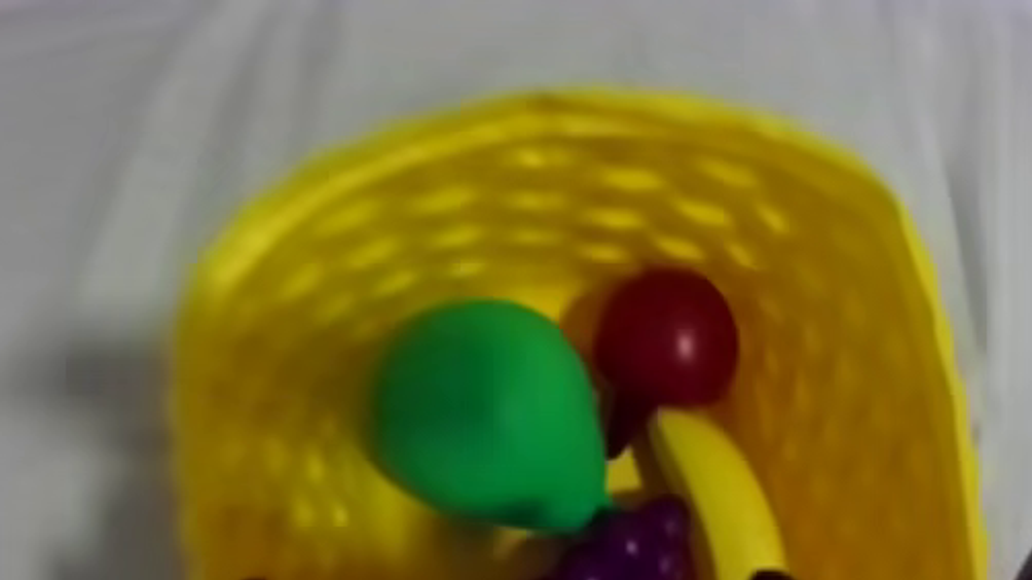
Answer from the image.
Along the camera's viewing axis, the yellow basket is 23.2cm out.
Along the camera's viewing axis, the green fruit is 23.2cm out.
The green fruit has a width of 7.0cm.
